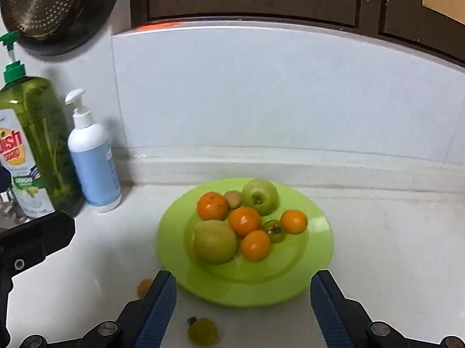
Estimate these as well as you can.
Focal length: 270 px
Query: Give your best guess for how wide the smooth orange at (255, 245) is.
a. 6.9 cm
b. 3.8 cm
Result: b.
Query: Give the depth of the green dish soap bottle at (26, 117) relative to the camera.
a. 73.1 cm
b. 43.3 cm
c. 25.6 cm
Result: c.
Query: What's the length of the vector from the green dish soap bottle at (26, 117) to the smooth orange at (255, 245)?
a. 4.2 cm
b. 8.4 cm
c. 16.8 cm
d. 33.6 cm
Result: d.
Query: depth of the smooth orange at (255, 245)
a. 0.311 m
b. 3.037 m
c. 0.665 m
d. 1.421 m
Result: a.
